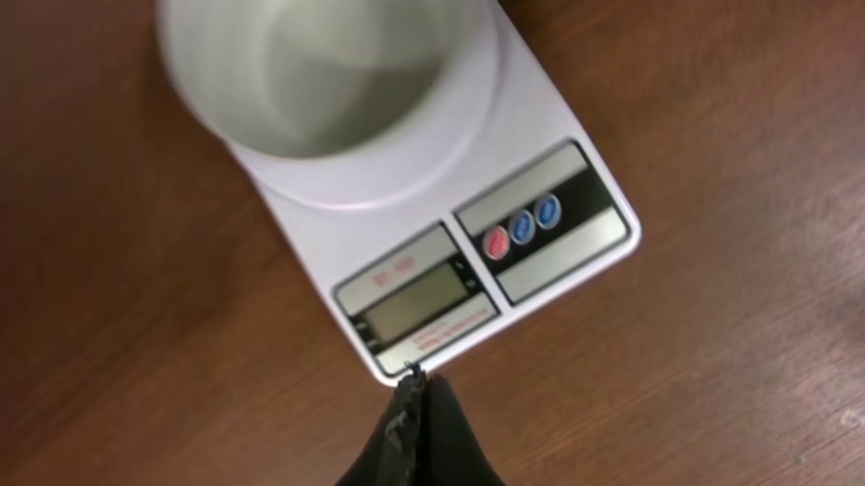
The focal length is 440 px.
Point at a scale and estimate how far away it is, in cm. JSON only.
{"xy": [442, 245], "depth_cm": 21.7}
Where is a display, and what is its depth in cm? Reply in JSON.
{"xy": [437, 290], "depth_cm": 21.9}
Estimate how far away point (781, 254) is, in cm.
21.2
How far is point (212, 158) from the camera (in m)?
0.260
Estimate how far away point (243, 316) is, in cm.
25.5
